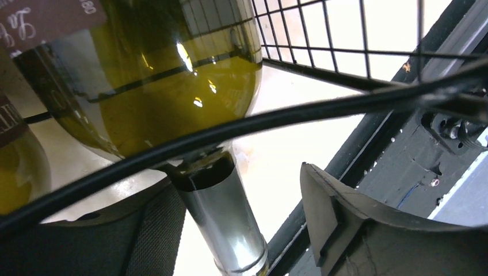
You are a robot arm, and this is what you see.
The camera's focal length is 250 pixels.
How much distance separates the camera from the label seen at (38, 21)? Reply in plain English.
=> The image puts the label seen at (38, 21) at a depth of 5.3 cm.
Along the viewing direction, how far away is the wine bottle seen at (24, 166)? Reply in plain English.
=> The camera depth at the wine bottle seen at (24, 166) is 8.3 cm.
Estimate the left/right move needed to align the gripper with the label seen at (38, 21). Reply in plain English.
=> The off-center distance of the label seen at (38, 21) from the gripper centerline is 4.5 cm left.
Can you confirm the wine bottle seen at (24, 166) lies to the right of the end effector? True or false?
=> false
